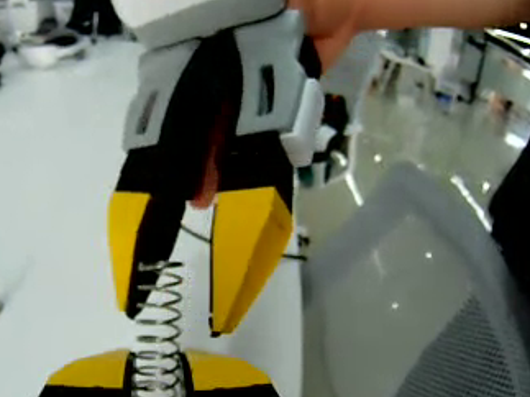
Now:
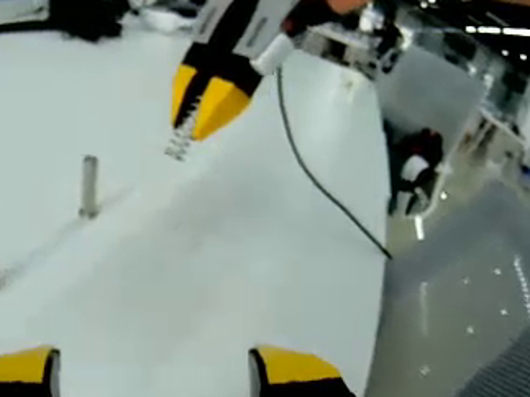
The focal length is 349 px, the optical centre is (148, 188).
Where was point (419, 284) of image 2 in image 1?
[338, 284]
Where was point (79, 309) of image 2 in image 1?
out of view
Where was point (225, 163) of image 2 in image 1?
hidden
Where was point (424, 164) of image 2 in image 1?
[332, 132]
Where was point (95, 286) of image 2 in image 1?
[18, 380]
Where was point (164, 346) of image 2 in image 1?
out of view
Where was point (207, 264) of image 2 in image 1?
[116, 330]
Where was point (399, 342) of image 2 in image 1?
[329, 346]
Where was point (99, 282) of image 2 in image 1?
[20, 376]
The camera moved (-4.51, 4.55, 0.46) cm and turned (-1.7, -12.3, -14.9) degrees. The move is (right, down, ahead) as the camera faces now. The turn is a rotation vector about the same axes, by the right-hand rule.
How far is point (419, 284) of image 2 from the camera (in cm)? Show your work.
In image 1: (338, 284)
Lens distortion: too large to triangulate
Depth by eye ≈ 25.1 cm
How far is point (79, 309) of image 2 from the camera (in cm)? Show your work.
In image 1: out of view, so can't triangulate
Depth by eye ≈ 22.6 cm
